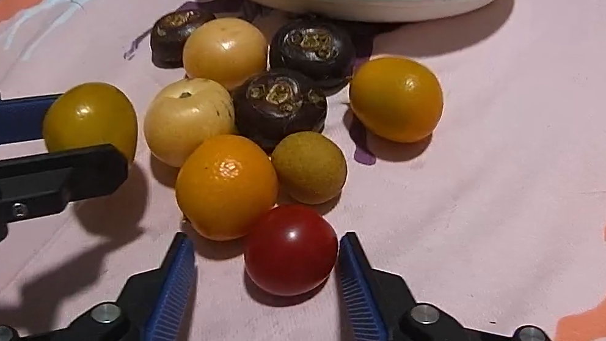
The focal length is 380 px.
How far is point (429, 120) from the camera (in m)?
0.141
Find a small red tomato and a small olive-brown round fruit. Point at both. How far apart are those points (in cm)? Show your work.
Small red tomato: pixel (290, 247), depth ≈ 11.2 cm
Small olive-brown round fruit: pixel (311, 164), depth ≈ 13.1 cm
Gap in the image plane ≈ 2.6 cm
Depth gap = 13.1 - 11.2 = 1.9 cm
Straight-line distance = √(gap in the image plane² + depth gap²) = √(2.6² + 1.9²) = 3.2 cm
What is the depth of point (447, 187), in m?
0.141
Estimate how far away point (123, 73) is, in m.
0.215
